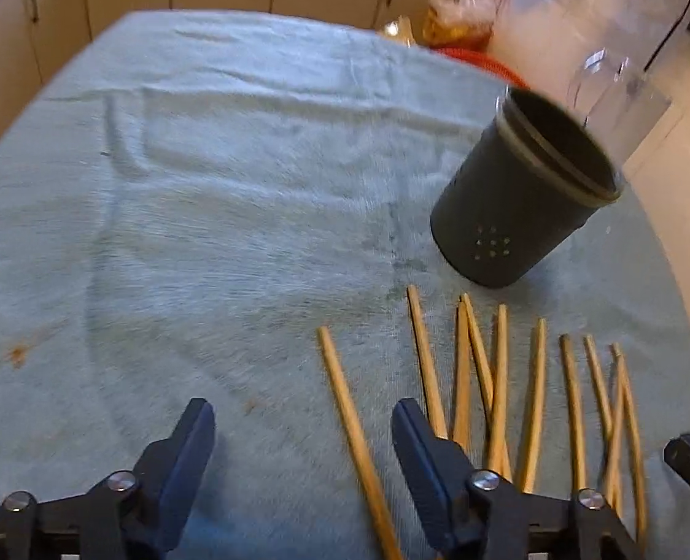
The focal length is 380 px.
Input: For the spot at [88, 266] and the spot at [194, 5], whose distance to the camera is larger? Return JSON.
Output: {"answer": "spot at [194, 5]"}
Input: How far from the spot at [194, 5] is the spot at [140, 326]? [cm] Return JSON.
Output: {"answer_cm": 141.0}
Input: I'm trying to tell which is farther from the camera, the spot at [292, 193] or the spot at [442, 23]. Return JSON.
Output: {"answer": "spot at [442, 23]"}
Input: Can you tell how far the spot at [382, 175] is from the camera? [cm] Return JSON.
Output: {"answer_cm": 25.4}
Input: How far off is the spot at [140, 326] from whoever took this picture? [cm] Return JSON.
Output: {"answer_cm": 15.6}
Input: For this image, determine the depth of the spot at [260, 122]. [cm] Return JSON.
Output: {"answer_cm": 25.4}
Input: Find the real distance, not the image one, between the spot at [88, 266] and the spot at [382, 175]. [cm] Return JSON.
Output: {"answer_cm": 19.3}
